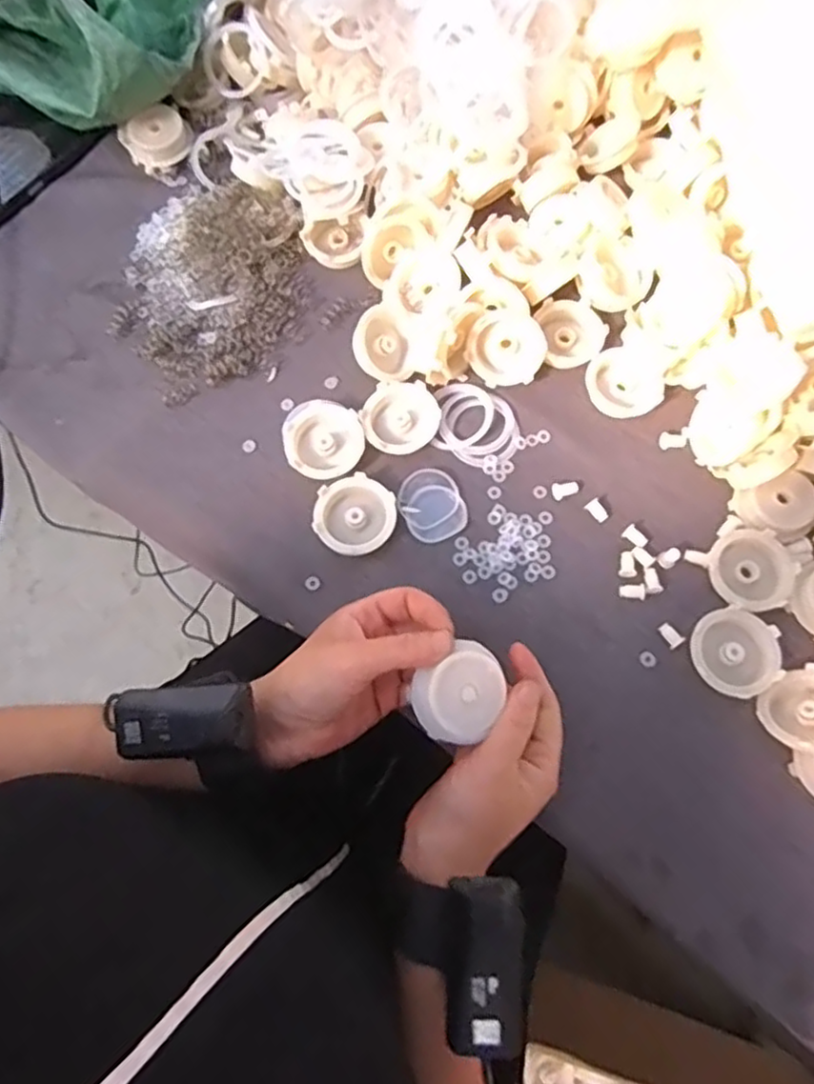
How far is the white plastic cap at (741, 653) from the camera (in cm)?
42.5
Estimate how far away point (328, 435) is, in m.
0.466
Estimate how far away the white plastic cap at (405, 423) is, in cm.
48.1
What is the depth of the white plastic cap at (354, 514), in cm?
45.8
